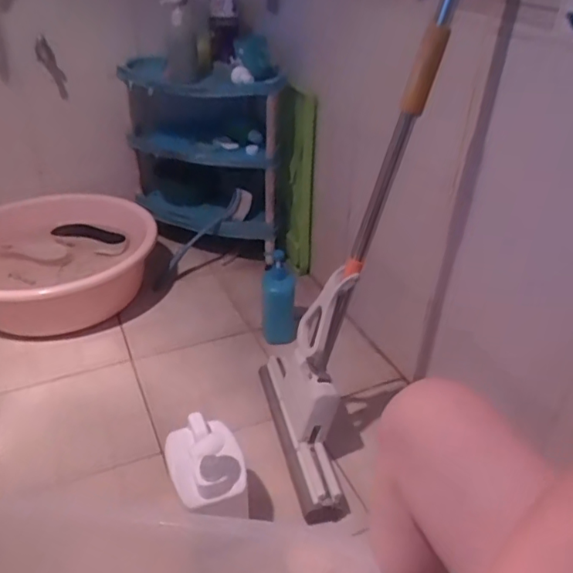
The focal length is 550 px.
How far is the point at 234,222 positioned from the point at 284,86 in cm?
40.9

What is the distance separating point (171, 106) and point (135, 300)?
533 mm

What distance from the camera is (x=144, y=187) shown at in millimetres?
1713

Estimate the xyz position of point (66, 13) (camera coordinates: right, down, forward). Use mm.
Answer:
(-535, -664, 1358)

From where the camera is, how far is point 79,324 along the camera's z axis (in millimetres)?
1445

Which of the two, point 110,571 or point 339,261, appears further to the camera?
point 339,261

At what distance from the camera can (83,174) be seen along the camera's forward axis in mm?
1633

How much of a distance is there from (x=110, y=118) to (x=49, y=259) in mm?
428

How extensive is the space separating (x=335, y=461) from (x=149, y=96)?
1.056m

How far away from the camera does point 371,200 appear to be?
4.791ft

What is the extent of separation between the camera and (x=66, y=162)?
160.9cm

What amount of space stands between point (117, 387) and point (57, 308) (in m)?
0.352

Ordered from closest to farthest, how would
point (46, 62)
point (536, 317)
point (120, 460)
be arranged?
1. point (536, 317)
2. point (120, 460)
3. point (46, 62)

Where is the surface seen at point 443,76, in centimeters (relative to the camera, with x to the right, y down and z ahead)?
(24.6, -32.9, 87.7)

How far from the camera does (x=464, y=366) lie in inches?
49.39

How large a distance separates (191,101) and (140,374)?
721 millimetres

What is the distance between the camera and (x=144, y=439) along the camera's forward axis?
43.08 inches

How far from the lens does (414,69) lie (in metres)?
0.820

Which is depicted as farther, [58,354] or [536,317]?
[58,354]

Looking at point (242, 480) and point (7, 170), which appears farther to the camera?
point (7, 170)

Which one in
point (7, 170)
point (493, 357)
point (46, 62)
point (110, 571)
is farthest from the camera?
point (7, 170)

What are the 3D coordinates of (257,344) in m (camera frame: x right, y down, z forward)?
(-0.070, 0.139, 1.332)

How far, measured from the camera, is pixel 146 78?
4.781ft
